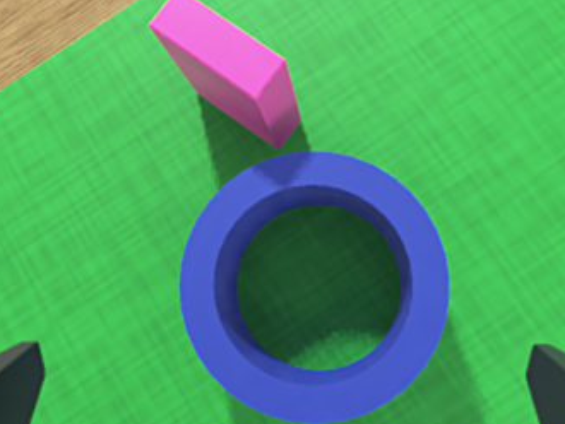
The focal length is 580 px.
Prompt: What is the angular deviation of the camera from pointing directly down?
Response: ~11°

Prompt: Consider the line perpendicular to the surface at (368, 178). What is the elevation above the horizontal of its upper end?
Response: ~90°

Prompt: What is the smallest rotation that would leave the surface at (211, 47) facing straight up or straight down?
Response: ~0°

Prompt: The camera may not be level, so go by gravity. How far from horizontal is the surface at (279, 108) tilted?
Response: ~90°

